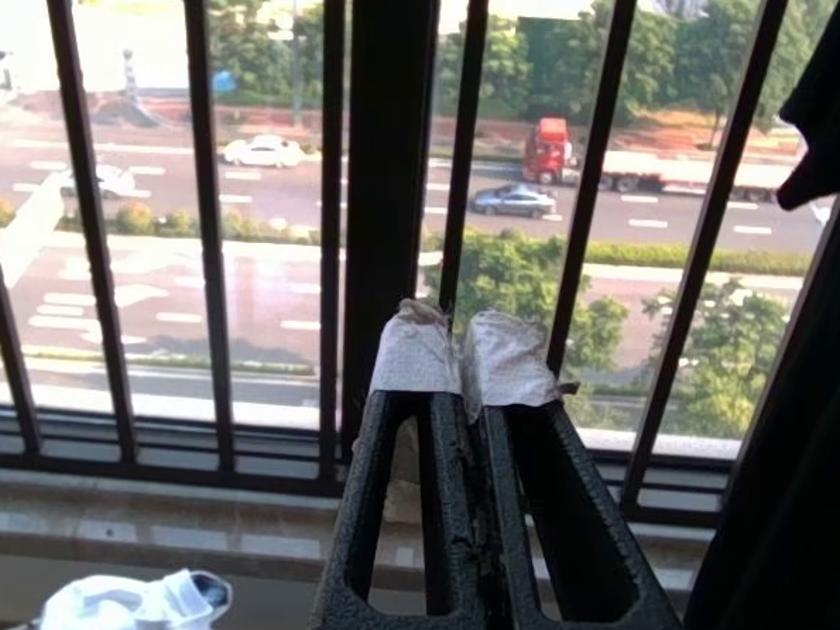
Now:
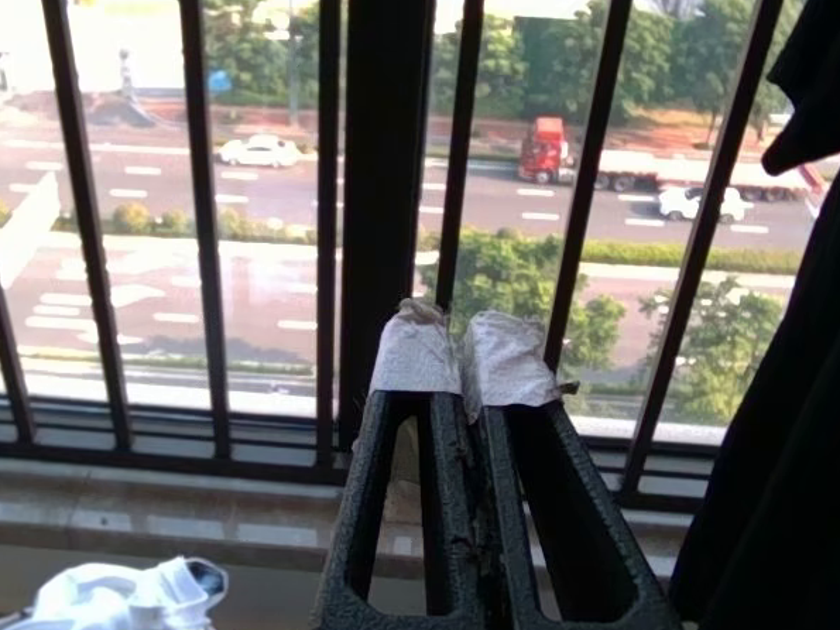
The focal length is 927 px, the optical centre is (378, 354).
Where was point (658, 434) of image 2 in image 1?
[661, 440]
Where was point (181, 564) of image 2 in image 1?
[186, 577]
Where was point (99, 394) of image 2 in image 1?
[105, 405]
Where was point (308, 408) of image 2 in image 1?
[311, 418]
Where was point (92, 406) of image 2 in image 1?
[98, 417]
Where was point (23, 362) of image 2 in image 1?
[27, 363]
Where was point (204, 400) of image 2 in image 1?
[208, 412]
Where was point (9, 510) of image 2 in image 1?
[16, 521]
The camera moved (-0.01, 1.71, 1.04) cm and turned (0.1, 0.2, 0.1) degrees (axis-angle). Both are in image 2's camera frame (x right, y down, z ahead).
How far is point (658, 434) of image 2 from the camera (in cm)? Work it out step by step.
Same point in image 1: (661, 440)
Lens distortion: small
With the camera's turn undone = (661, 440) rotated by (-0.1, -0.2, -0.1) degrees = (658, 441)
Parallax in y = 441 - 434 = 7 px, too small to triangulate
Depth ≈ 114.1 cm
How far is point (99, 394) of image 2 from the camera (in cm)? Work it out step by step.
Same point in image 1: (105, 405)
Lens distortion: small
With the camera's turn undone = (105, 405) rotated by (-0.1, -0.2, -0.1) degrees = (102, 407)
Parallax in y = 407 - 394 = 13 px
Pixels from centre = 407 - 354 = 53 px
Depth = (focal length · move down - pixels from centre · move ahead) / parallax = (927 · 1.71 - 53 · 1.04) / 13 = (1585.17 - 55.12) / 13 = 1530.05 / 13 = 117.7 cm
